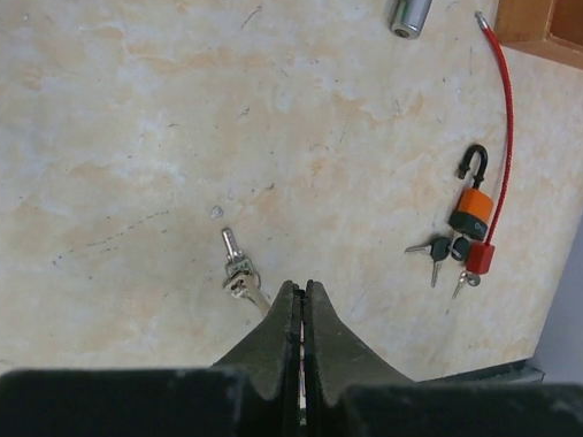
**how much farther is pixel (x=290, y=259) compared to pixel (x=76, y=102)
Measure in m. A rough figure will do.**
0.11 m

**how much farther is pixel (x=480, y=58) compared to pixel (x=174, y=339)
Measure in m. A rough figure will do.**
0.11 m

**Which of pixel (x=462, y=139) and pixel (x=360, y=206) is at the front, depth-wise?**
Pixel (x=360, y=206)

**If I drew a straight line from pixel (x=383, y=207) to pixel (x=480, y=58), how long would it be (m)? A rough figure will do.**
0.17 m

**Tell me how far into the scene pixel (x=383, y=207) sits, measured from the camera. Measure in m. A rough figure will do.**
0.38 m

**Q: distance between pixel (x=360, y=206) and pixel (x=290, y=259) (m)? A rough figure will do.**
0.08 m

